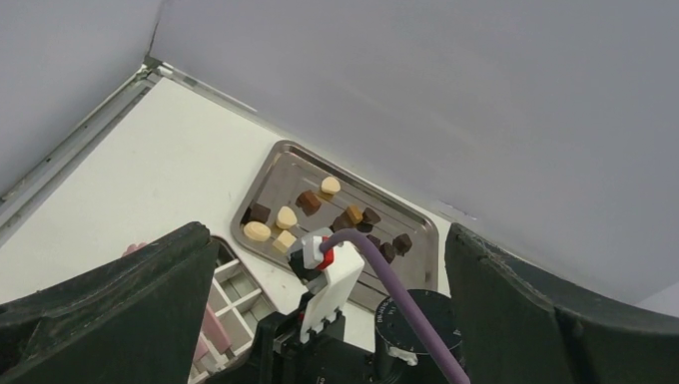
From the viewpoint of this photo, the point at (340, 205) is 75.7 centimeters away.
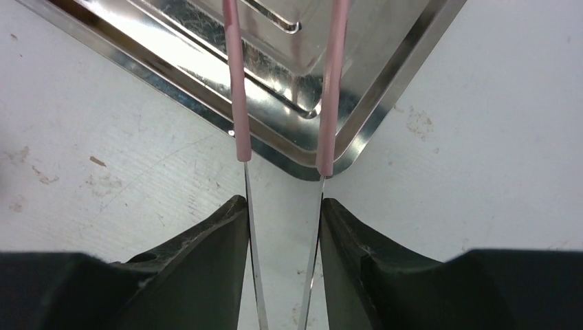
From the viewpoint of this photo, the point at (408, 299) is 4.8 centimeters away.
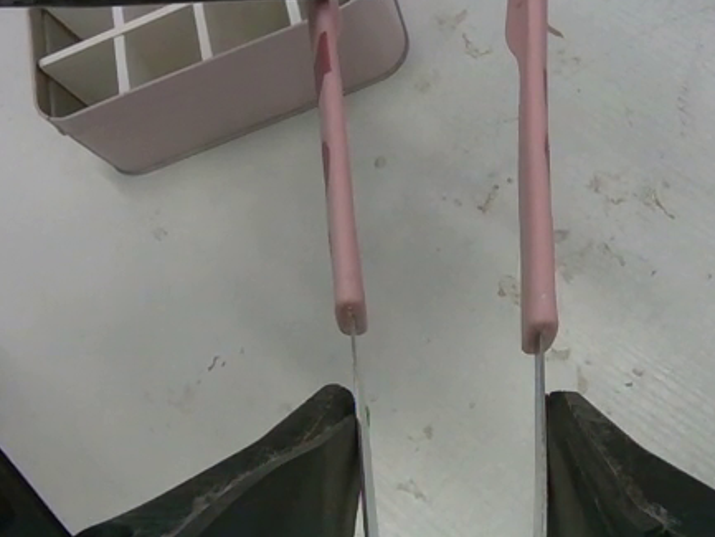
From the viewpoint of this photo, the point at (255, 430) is 34.7 centimeters away.
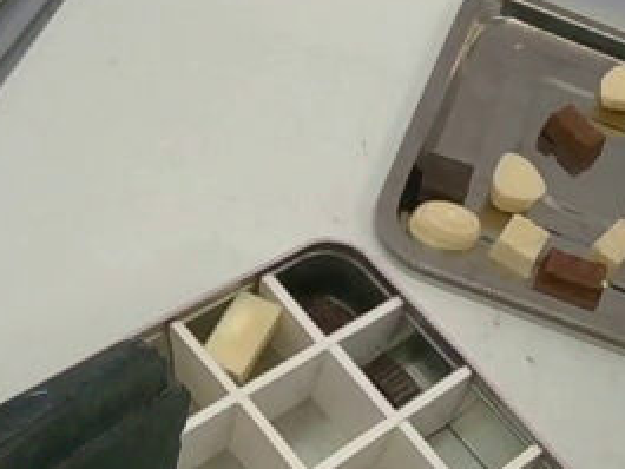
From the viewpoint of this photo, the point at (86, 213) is 53.5 centimeters away.
